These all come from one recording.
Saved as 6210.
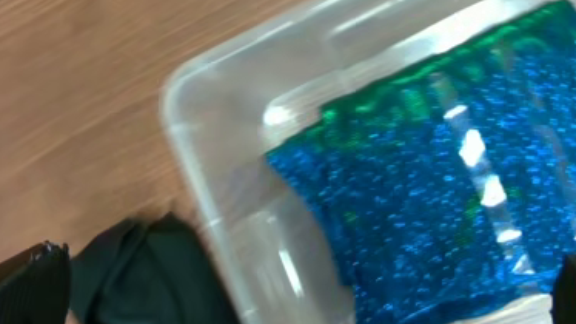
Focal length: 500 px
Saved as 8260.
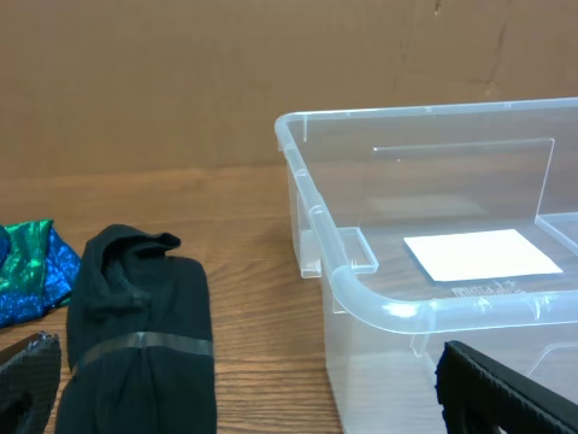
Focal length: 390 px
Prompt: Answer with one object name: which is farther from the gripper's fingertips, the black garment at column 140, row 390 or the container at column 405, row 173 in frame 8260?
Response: container

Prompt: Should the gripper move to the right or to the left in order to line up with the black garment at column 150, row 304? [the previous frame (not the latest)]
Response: left

